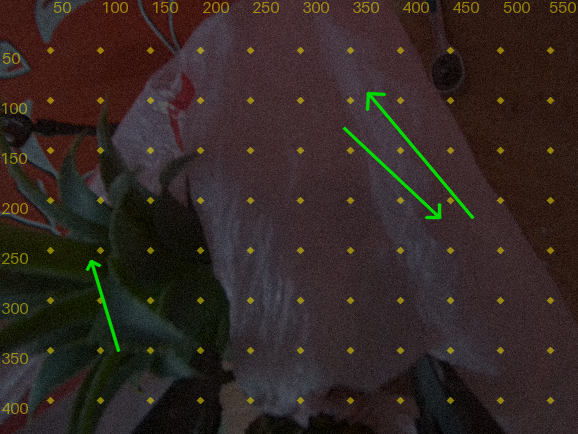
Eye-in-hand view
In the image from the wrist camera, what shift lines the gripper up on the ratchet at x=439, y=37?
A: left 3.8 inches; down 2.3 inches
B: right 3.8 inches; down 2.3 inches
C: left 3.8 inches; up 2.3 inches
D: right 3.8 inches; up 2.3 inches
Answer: D
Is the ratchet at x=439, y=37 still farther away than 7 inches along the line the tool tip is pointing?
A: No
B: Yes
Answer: B
